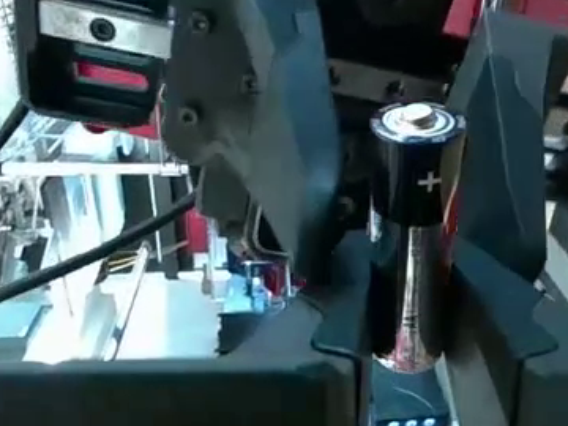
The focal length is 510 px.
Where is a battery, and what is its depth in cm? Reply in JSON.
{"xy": [417, 128], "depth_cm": 8.0}
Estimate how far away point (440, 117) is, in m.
0.081
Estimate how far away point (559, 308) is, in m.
0.071
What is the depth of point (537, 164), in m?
0.116
